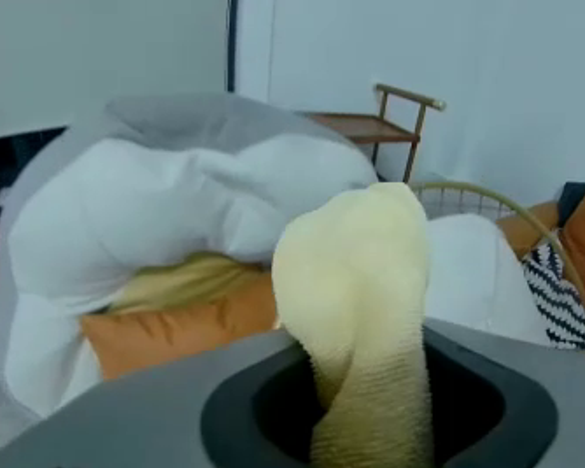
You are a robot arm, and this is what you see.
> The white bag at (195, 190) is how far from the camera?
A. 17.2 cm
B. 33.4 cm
B. 33.4 cm
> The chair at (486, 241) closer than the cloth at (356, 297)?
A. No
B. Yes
A. No
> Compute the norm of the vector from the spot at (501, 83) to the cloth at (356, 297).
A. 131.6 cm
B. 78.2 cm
A. 131.6 cm
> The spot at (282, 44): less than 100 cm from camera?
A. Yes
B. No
A. Yes
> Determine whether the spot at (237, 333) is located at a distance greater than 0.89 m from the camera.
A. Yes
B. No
B. No
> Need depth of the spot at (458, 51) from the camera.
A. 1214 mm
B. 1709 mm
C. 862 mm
C. 862 mm
